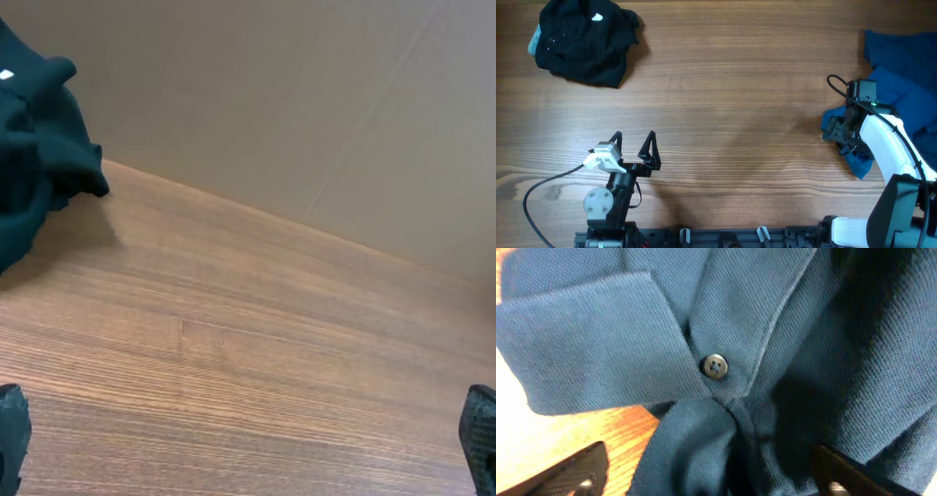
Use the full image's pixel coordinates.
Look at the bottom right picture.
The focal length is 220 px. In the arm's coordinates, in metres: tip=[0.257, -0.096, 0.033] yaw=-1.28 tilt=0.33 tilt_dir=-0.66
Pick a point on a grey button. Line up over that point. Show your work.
Grey button: pixel (716, 366)
Going straight down, the gripper lands at: (705, 434)
Gap right in the picture ≈ 0.004 m
Gap up in the picture ≈ 0.035 m
Picture right, in the arm's axes = (cos(yaw), sin(yaw)) = (cos(-1.28), sin(-1.28)) = (0.287, -0.958)
Picture up, in the arm's axes = (-sin(yaw), cos(yaw)) = (0.958, 0.287)
Move = gap right × picture right + gap up × picture up = 0.004 × (0.287, -0.958) + 0.035 × (0.958, 0.287) = (0.035, 0.006) m
New position = tip + move = (0.257, -0.096) + (0.035, 0.006) = (0.292, -0.090) m
Length of the move = √(0.035² + 0.006²) = 0.036 m
Already lined up (within 0.02 m)? 0.036 ≥ 0.02, so no
